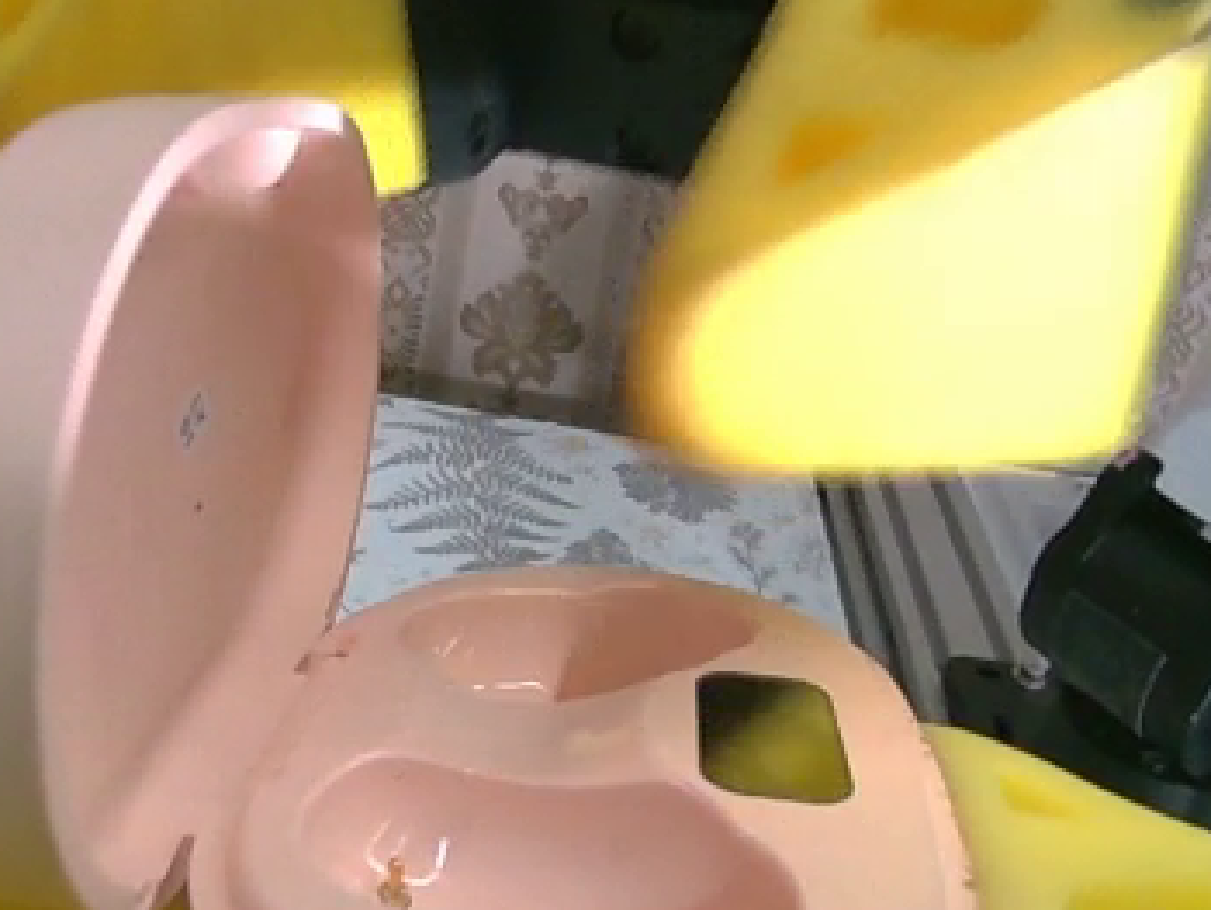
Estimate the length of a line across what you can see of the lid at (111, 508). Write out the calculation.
Real size ≈ 3.5 cm
Edge pixels: (51, 903), (174, 103)
Size in the image = sqrt((174 - 51)^2 + (903 - 103)^2) = 809 px
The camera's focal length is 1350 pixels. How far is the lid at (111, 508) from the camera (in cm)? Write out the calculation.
Depth = focal length * real size / size in the image = 1350 * 3.5 / 809 = 5.8 cm
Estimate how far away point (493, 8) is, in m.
0.161
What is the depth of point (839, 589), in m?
0.615
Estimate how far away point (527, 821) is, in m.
0.071
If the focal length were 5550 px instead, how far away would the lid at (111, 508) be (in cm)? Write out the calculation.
Depth = focal length * real size / size in the image = 5550 * 3.5 / 809 = 24.0 cm
